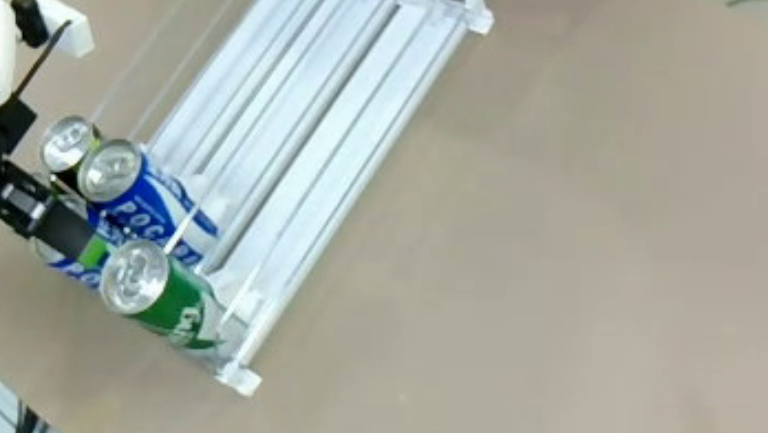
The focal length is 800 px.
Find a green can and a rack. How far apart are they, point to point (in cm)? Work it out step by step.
Green can: at (148, 288), depth: about 51.2 cm
Rack: at (285, 122), depth: about 69.1 cm
Offset across the image: about 15.9 cm
Depth offset = 69.1 - 51.2 = 17.9 cm
Total distance = sqrt(offset across the image^2 + depth offset^2) = sqrt(15.9^2 + 17.9^2) = 23.9 cm
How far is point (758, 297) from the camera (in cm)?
50.5
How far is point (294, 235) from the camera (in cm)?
64.3
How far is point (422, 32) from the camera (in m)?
0.68
